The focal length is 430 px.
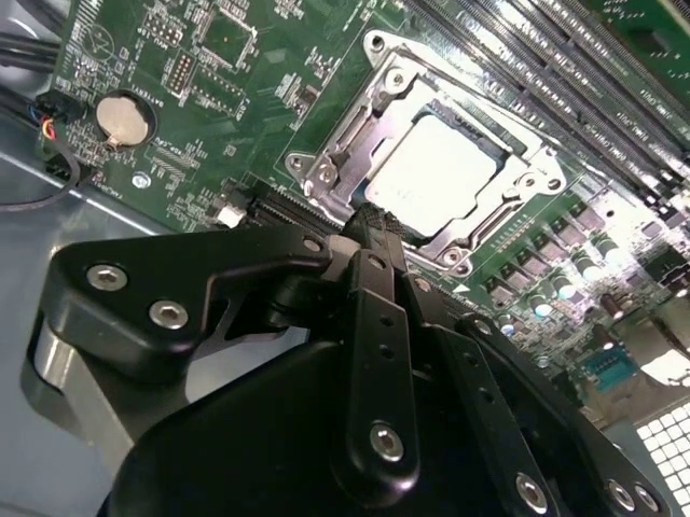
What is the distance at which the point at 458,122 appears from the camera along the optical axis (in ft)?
0.54

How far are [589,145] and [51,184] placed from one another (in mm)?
222

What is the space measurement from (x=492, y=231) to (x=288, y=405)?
5.70 inches

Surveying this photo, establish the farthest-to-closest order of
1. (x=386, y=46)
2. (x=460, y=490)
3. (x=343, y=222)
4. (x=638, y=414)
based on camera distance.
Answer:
(x=638, y=414) > (x=343, y=222) > (x=386, y=46) > (x=460, y=490)

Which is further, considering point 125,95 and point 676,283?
point 676,283

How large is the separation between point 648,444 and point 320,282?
203mm

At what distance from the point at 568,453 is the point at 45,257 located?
175mm

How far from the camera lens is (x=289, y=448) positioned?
0.205 feet

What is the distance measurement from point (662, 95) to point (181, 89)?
0.18 m

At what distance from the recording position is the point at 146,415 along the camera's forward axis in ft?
0.21

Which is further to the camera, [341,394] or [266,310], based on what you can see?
[266,310]

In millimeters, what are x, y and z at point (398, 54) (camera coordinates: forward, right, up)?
(150, 20, 71)

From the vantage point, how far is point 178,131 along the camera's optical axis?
17.4 centimetres

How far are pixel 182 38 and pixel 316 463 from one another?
15.3 cm

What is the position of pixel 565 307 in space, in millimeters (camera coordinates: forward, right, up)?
(218, 114, -26)

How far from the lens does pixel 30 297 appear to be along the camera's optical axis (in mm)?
141

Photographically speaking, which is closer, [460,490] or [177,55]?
[460,490]

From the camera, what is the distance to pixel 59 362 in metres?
0.07

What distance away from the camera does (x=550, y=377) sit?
0.817 ft

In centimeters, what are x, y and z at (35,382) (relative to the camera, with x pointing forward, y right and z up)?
(7.7, -5.6, -2.3)

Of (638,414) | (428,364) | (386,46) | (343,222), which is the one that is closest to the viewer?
(428,364)

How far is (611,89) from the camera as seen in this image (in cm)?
15.6

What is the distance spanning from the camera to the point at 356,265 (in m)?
0.12
